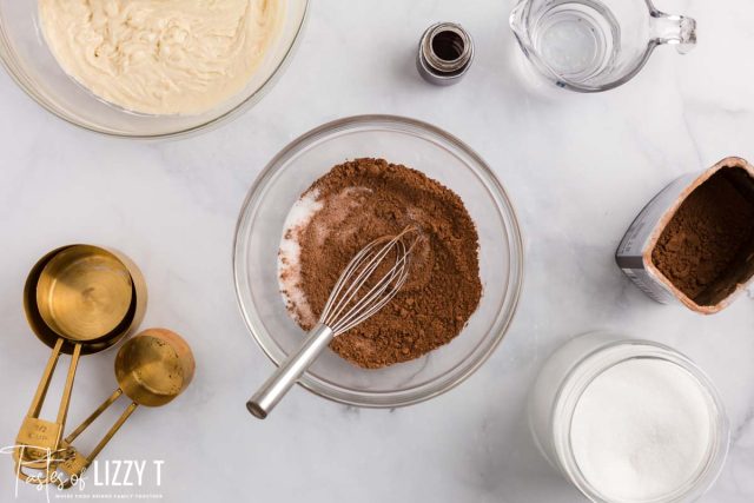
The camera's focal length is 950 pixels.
Length of the straight line joining the glass mixing bowl near (x=434, y=165) and the whisk handle near (x=289, y=372) (inches)?

9 in.

For the log: distance between the spot at pixel (x=183, y=54) and the spot at pixel (x=58, y=75) (inches)?

4 in.

In this image, is the whisk handle near (x=289, y=372) over 50 in away from the camera? Return a boolean.

False

Tell me the distance between the camera and the glass mixing bowl near (x=434, y=165). Answer in inches.

31 in.

How distant is the spot at pixel (x=247, y=8) from the spot at pixel (x=749, y=112) (inches)?

17 in.

How far does the camera sit from the spot at pixel (x=183, y=54) (inches)?

30 in.

